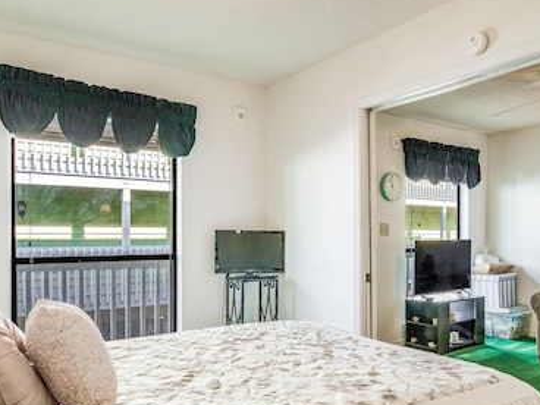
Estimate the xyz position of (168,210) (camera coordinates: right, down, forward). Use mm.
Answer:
(-844, 82, 4019)

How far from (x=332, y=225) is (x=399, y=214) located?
5.00ft

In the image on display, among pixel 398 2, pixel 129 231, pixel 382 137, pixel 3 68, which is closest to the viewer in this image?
pixel 398 2

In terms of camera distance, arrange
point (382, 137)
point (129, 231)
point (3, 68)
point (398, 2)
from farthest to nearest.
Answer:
point (382, 137) > point (129, 231) > point (3, 68) > point (398, 2)

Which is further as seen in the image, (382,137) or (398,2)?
(382,137)

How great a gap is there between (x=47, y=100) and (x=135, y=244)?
1221 millimetres

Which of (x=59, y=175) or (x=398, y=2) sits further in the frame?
(x=59, y=175)

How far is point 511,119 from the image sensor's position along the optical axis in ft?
16.8

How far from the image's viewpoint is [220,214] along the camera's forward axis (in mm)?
4115

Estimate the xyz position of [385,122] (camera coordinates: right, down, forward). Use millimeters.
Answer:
(1222, -832, 4804)

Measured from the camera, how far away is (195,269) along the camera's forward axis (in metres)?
3.96

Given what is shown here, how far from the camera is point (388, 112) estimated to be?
475 cm

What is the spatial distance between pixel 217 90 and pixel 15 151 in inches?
63.9

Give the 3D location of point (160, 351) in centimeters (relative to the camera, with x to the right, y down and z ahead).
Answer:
(-47, 66, 202)

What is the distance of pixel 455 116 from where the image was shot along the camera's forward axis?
16.5ft

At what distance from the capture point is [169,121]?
12.6 ft

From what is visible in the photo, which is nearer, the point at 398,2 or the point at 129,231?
the point at 398,2

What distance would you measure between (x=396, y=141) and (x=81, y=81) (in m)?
3.01

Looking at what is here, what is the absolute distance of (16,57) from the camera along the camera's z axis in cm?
344

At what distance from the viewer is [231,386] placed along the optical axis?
5.06 feet

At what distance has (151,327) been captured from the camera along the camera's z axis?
4.03 m

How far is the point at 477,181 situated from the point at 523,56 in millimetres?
3620

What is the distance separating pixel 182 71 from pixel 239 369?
2916mm
